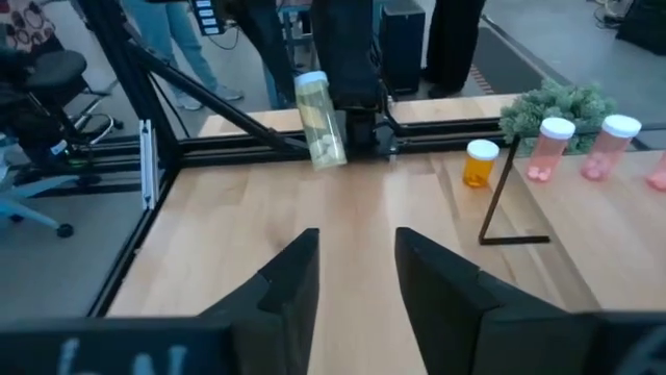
**Is the pink bottle at (x=620, y=128) beyond where the jaws end up after a 300 mm advance along their pointing direction? Yes or no?**
no

**left shift needed to align gripper with the pink bottle at (x=620, y=128)? Yes or no?**
no

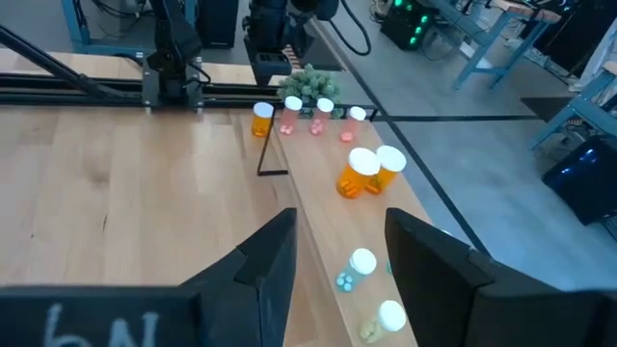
**Is the pale yellow bottle at (x=384, y=324) beyond where the jaws end up after a 70 mm advance along their pointing direction? Yes or no?**
yes

**left shift needed to align gripper with the pale yellow bottle at (x=384, y=324)? Yes or no?**
no

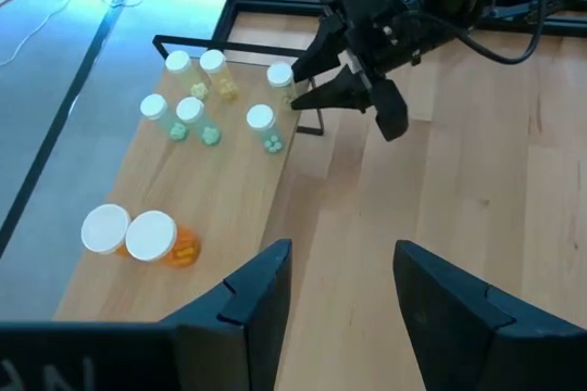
**Is the white cap at (x=107, y=222) beyond where the jaws end up after a 400 mm advance along their pointing direction? Yes or no?**
no

**left shift needed to align gripper with the white cap at (x=107, y=222)? Yes or no?**
yes

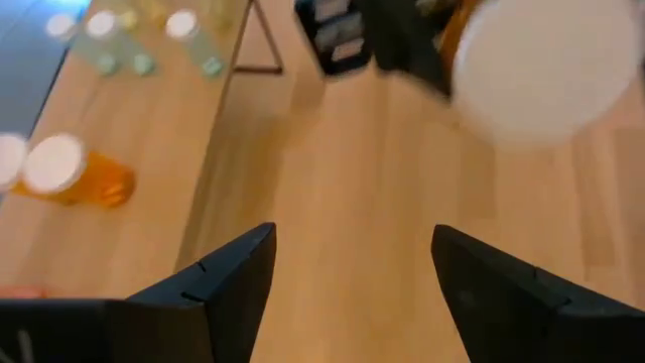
**Is the bottle at (x=63, y=31) beyond where the jaws end up after a 160 mm advance along their pointing direction? Yes or no?**
yes

**left shift needed to align gripper with the white cap at (x=56, y=159)? Yes or no?**
yes

